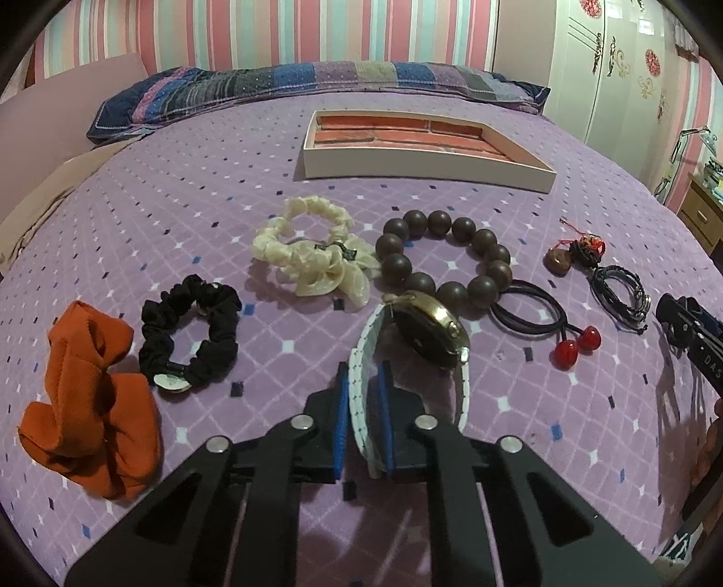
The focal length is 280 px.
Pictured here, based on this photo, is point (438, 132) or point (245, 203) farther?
point (438, 132)

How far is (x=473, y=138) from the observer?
449mm

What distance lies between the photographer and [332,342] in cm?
14.2

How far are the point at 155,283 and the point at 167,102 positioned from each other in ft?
3.964

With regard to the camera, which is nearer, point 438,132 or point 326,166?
point 326,166

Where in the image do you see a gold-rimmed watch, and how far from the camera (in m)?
(429, 328), 0.114 m

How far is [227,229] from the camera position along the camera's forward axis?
0.212m

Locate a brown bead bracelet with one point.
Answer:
(443, 258)

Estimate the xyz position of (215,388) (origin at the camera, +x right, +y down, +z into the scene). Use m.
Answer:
(-0.073, 0.046, 0.119)

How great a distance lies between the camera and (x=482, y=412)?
0.116 meters

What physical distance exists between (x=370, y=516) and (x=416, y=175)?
0.308 m

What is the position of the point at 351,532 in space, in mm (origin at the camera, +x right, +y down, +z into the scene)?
(-4, 96, 83)

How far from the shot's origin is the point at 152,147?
49.9 centimetres

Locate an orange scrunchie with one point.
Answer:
(90,402)

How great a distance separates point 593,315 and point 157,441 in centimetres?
27.9

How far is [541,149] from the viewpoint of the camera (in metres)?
0.477

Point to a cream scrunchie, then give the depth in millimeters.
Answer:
(307,253), 147 millimeters

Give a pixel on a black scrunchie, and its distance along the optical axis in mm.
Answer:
(189,330), 140 mm

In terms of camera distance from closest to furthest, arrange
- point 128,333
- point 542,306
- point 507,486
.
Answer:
point 507,486 < point 128,333 < point 542,306

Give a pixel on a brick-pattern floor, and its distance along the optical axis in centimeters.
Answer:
[422, 138], 40.4 centimeters

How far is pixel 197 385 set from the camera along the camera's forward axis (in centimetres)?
11.6

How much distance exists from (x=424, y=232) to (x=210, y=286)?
0.157m

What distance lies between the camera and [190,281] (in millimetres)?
134
